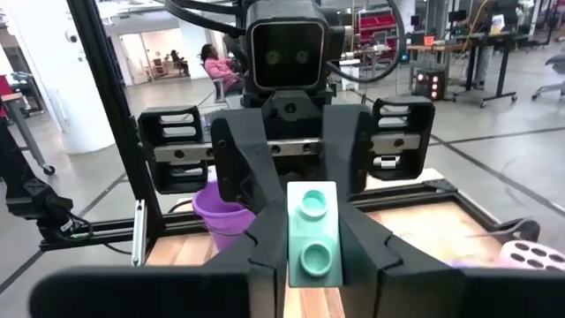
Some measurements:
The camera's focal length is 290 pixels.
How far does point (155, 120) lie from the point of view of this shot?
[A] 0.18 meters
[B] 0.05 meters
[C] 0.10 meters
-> A
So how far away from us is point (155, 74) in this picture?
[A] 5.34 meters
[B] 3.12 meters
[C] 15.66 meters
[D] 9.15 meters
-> A
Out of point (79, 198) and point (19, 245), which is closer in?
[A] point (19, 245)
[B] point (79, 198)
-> A
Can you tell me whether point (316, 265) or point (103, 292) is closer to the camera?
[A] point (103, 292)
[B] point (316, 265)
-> A
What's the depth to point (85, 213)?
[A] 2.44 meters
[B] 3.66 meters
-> A
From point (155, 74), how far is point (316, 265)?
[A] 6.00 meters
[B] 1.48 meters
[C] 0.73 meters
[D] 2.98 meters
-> A
